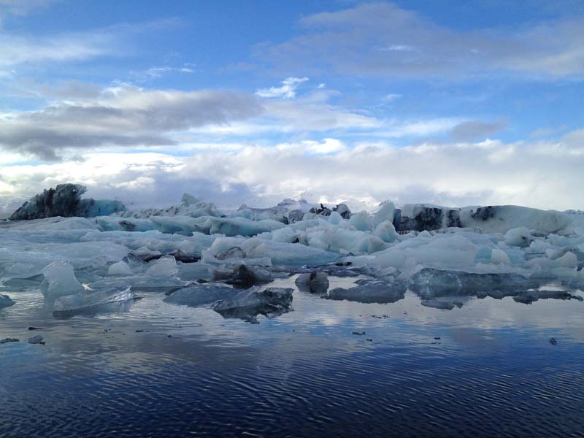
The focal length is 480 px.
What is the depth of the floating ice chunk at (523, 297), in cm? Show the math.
Edge pixels: (512, 298), (538, 297)
Physical size: about 28.9 cm
Size in the image = sqrt((538 - 512)^2 + (298 - 297)^2) = 26 px
Depth = focal length * physical size / size in the image = 480 * 28.9 / 26 = 533.5 cm
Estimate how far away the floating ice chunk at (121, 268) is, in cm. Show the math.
Edge pixels: (107, 270), (132, 270)
Physical size: about 36.9 cm
Size in the image = 132 - 107 = 25 px
Depth = focal length * physical size / size in the image = 480 * 36.9 / 25 = 708.5 cm
